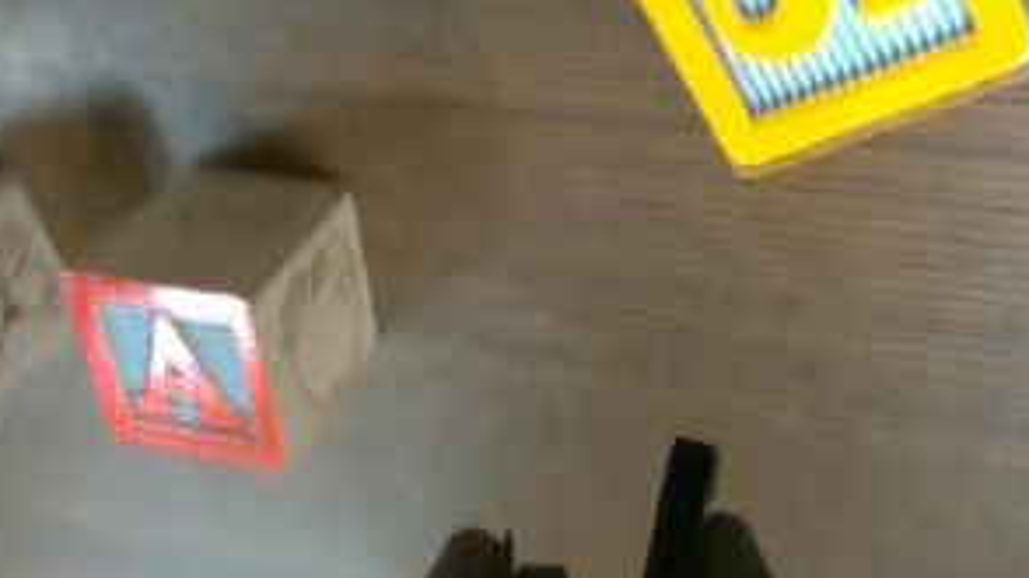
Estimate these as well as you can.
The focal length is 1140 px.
Determine the physical width of the block located at column 222, row 289. Use centimetres.
4.2 cm

camera to the block located at column 222, row 289 distance pls
Use centimetres.
14.9 cm

